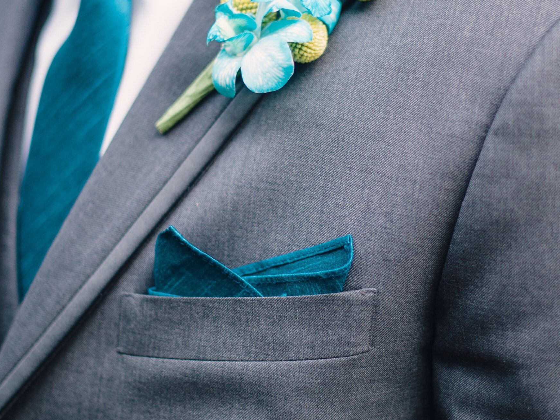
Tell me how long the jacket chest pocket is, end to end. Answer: 10.3cm
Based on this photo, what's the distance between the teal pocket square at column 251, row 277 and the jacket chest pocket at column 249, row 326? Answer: 2.0cm
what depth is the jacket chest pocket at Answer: 44.9cm
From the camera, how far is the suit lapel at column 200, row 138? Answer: 47.3cm
